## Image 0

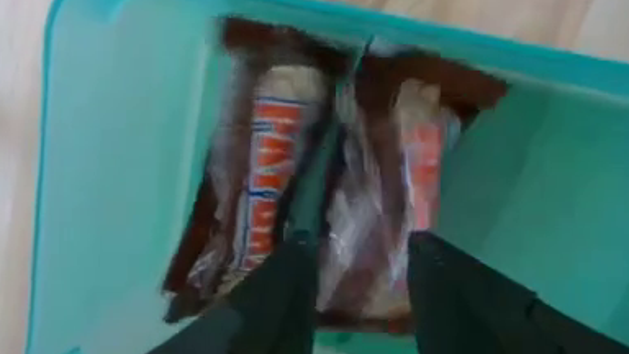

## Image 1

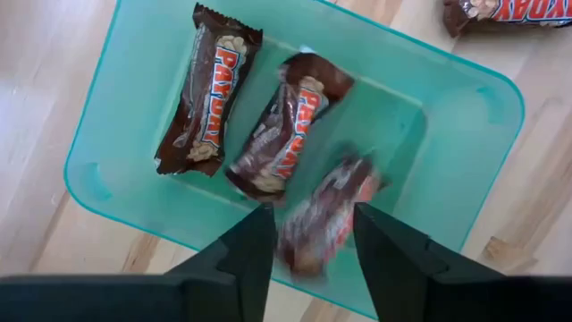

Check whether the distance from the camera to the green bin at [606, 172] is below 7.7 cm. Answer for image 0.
nope
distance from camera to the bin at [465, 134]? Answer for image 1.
20.0 cm
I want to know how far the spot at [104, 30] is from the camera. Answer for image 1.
18.7 cm
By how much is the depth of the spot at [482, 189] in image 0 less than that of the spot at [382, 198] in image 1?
3.2 cm
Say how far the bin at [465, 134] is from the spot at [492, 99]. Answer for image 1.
2.9 cm
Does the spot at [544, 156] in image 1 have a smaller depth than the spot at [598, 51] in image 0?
nope
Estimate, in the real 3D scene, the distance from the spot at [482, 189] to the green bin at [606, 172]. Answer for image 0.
3.7 cm
